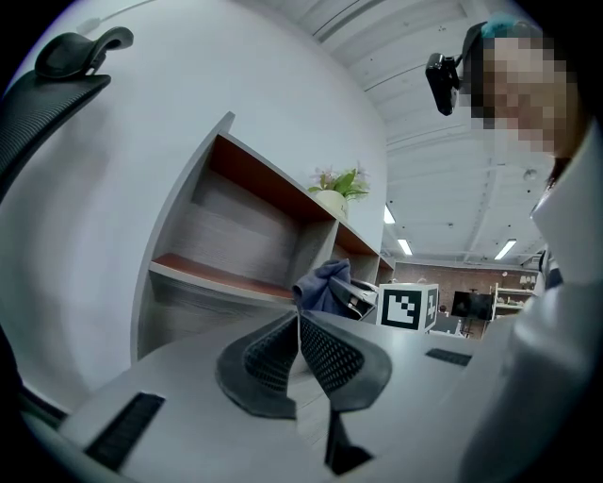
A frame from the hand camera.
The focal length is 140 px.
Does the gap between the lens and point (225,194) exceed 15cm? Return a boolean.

True

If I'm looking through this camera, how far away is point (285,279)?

Roughly 40.3cm.

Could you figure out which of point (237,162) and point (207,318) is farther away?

Point (207,318).

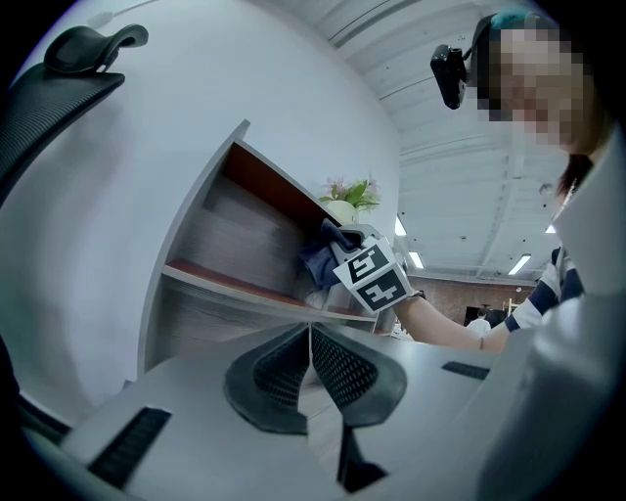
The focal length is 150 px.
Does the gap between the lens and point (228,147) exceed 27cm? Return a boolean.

False

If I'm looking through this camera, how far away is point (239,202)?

Roughly 31.6cm.

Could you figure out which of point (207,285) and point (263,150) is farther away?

Point (263,150).

